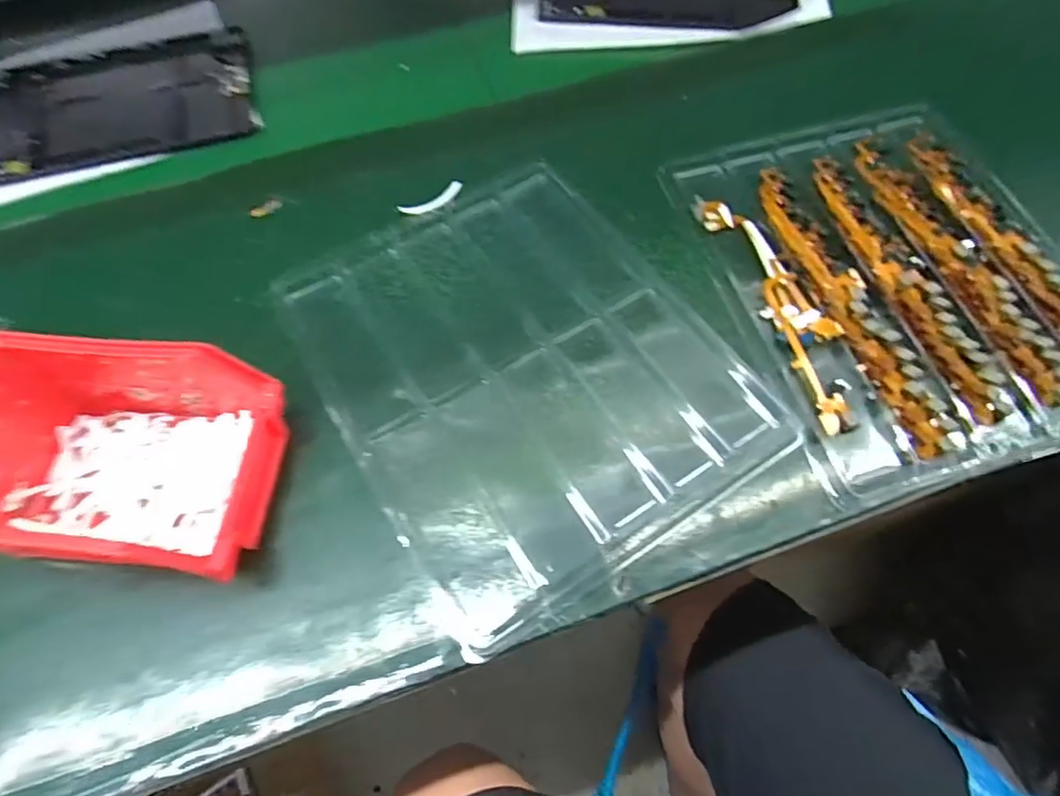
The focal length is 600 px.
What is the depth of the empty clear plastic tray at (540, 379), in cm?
36.9
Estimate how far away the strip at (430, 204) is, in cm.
42.7
